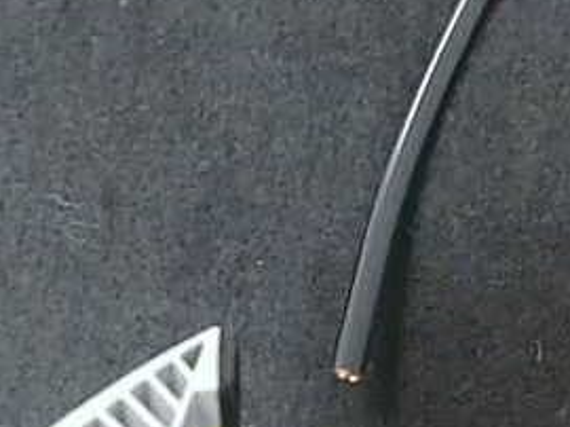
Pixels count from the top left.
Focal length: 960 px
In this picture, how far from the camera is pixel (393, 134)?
The camera is separated from pixel (393, 134) by 15.6cm.
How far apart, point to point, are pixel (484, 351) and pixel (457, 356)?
Going straight from pixel (484, 351) to pixel (457, 356) covers 0.4cm.
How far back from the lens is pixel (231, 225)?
From the viewpoint of this photo, pixel (231, 225) is 15.6cm away.
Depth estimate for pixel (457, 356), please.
The depth at pixel (457, 356) is 15.4cm.
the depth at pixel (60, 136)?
From the viewpoint of this photo, pixel (60, 136) is 15.8cm away.
